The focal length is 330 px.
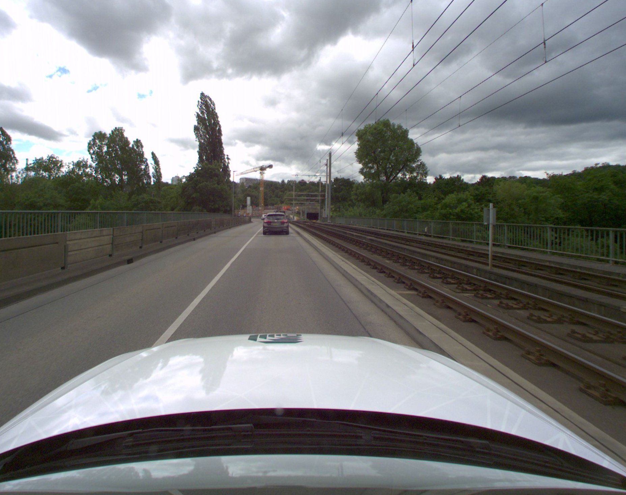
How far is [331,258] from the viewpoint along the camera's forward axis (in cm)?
1013

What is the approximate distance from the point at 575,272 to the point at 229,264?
29.3 ft

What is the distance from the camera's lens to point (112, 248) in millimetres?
8819

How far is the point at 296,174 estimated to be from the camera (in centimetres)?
5411

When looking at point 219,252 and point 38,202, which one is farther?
point 38,202

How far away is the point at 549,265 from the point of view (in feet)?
32.8

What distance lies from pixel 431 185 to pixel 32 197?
81124 millimetres

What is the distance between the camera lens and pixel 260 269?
338 inches

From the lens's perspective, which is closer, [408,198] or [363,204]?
[408,198]

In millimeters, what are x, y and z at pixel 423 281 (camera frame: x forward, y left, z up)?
(7990, -2459, -713)

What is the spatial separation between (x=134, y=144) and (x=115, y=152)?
470 centimetres

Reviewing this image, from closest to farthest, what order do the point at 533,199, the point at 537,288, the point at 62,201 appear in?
the point at 537,288 < the point at 62,201 < the point at 533,199

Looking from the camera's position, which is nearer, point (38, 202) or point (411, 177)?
point (38, 202)

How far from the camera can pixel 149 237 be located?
11570 millimetres

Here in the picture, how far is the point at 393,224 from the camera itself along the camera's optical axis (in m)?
27.2

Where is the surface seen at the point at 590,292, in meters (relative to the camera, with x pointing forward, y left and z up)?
(6.22, -4.53, -0.69)

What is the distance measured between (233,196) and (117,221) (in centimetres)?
4226

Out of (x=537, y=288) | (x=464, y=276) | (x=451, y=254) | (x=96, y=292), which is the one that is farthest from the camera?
(x=451, y=254)

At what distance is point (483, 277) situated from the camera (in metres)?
8.56

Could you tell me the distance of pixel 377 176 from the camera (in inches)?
3155

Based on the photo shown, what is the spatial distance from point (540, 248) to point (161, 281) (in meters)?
12.9

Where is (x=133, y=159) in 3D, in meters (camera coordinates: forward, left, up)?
(67.80, 40.98, 19.45)

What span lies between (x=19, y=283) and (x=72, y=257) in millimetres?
1681
